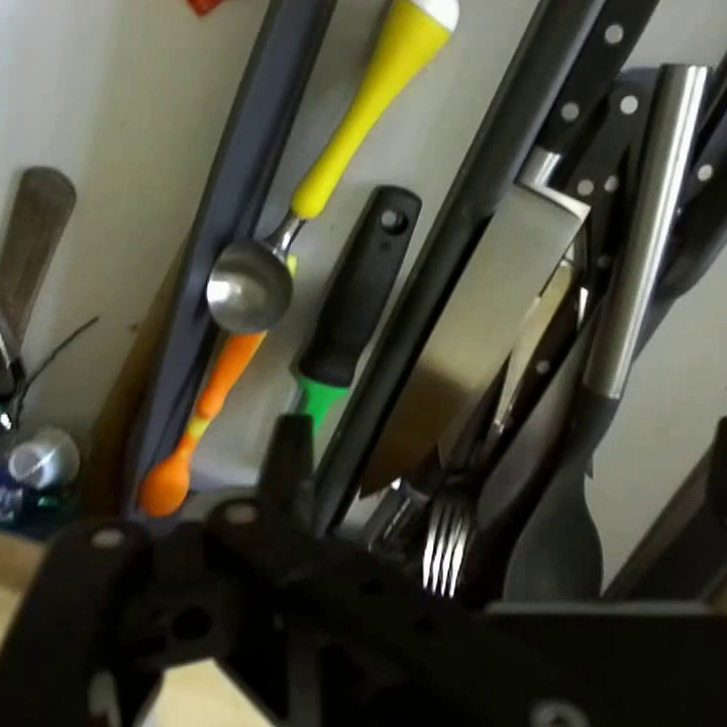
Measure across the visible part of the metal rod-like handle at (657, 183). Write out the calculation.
True span ≈ 15.7 cm
Edge pixels: (604, 395), (687, 66)
Span in pixels = √((687 - 604)² + (395 - 66)²) = 339 px
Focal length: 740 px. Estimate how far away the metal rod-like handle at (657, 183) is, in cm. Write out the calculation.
Depth = focal length · true span / span in pixels = 740 · 15.7 / 339 = 34.3 cm
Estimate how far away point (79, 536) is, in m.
0.11
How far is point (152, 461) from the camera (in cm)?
41.3
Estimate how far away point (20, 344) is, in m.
0.43
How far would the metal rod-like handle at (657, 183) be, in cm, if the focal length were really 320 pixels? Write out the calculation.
Depth = focal length · true span / span in pixels = 320 · 15.7 / 339 = 14.8 cm
